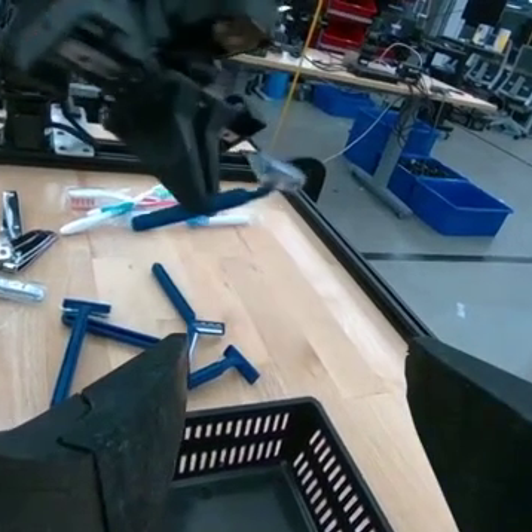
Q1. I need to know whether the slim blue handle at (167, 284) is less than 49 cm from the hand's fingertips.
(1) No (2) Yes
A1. 2

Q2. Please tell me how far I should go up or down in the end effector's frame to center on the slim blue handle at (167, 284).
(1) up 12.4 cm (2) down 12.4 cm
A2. 2

